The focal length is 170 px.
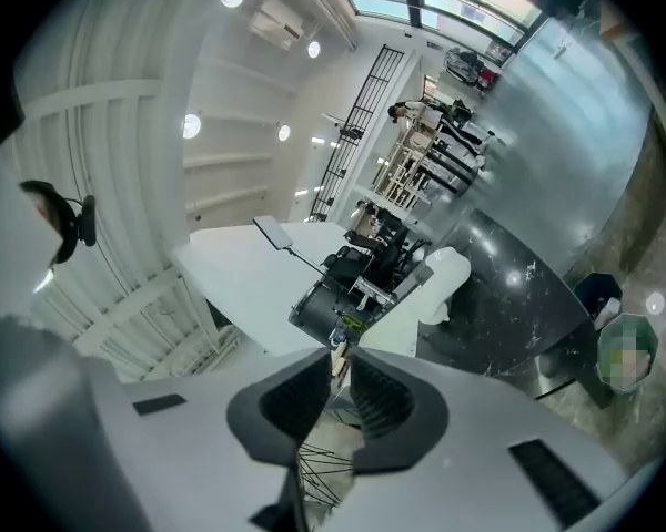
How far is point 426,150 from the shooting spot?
181.7cm

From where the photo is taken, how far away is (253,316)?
132.7cm

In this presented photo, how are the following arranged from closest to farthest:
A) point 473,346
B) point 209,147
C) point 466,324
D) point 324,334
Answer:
point 473,346
point 466,324
point 324,334
point 209,147

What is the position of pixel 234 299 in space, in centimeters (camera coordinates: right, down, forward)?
(-86.6, 29.8, 134.7)

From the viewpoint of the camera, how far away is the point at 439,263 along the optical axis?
332 millimetres

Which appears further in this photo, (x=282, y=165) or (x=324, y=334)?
(x=282, y=165)

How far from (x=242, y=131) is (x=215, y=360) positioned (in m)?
6.378

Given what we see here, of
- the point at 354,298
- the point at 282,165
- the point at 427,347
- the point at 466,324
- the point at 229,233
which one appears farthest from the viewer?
the point at 282,165

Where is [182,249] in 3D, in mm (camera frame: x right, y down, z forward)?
(-1598, -171, 1437)

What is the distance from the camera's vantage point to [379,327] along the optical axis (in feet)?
2.243

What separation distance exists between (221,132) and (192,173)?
1365mm

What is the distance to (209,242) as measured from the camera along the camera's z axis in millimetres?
2522

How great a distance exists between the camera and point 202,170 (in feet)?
12.034

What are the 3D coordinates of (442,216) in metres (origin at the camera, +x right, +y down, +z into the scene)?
(1.736, -0.789, 2.327)

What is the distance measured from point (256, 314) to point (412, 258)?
2.266 meters

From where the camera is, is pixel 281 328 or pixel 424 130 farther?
pixel 424 130

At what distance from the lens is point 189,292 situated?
1.915m

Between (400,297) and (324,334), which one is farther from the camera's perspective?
(324,334)

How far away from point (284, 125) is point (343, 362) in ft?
21.320

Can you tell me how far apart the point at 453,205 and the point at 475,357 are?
2689 millimetres

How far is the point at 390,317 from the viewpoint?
0.642 m

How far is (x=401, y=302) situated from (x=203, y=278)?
1.639 meters

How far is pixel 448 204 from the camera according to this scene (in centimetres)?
227.0
